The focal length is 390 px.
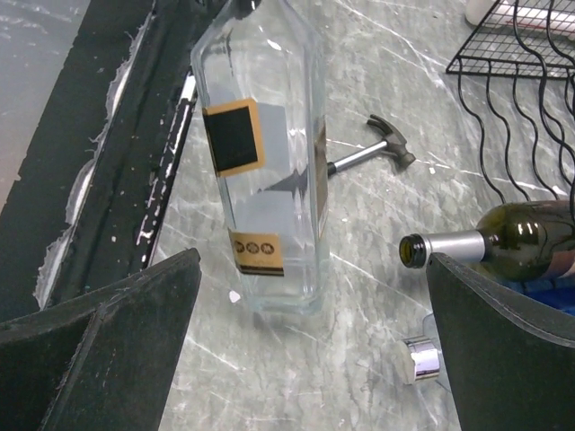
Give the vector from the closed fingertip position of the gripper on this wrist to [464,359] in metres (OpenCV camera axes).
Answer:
(0.040, 0.022, -0.045)

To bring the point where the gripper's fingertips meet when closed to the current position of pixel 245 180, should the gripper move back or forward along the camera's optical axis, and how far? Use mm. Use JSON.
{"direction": "forward", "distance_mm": 88}

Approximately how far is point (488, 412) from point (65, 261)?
1.082ft

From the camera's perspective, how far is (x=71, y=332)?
8.2 centimetres

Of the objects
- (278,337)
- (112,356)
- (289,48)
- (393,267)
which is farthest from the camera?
(393,267)

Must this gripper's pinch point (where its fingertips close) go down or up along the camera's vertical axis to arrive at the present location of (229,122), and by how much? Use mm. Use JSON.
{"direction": "up", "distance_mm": 70}

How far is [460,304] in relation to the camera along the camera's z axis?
107 millimetres

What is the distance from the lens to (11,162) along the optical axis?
34.6 cm

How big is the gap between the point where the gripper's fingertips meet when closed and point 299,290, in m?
0.135

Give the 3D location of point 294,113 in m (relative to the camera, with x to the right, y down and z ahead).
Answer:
(0.004, -0.058, 0.220)

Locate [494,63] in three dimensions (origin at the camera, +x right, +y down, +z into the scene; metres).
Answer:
(0.266, -0.196, 0.474)

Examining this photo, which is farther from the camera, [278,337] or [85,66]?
[85,66]

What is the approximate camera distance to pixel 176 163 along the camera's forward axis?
0.371 metres

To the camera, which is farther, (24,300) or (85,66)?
(85,66)

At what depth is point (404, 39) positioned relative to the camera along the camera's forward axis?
464 mm

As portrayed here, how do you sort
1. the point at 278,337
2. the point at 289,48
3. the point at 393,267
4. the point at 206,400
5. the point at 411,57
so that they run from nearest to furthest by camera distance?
1. the point at 289,48
2. the point at 206,400
3. the point at 278,337
4. the point at 393,267
5. the point at 411,57

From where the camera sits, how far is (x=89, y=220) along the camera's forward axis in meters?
0.343

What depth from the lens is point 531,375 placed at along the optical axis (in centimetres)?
6.9

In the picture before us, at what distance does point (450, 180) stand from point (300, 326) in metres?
0.226

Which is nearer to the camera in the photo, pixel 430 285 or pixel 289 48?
pixel 430 285

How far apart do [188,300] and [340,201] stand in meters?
0.258

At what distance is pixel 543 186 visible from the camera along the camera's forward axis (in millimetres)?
425

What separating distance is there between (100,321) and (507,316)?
9.0cm

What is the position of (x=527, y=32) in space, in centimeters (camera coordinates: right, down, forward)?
(32.5, -24.8, 49.4)

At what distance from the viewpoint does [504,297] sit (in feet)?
0.301

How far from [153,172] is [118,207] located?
43 mm

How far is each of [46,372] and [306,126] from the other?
0.178 m
